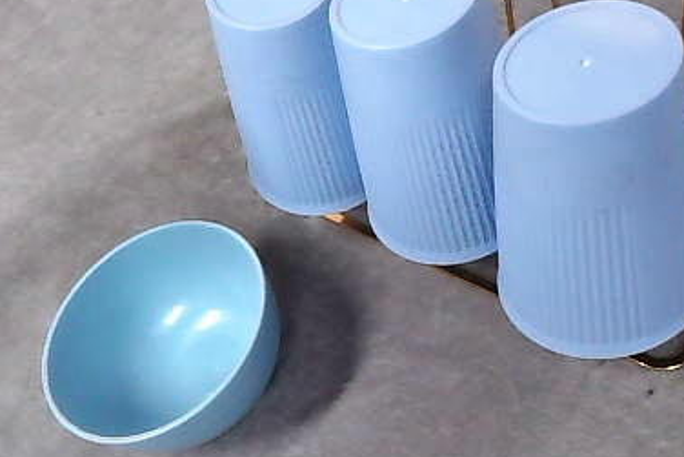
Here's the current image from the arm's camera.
1. Check whether the width of the bowl is under 18 cm. (yes/no)
yes
2. I want to know how far the bowl is from the camera. Use cm. Reply in plain English.
The estimated depth of the bowl from the camera is 43.7 cm.
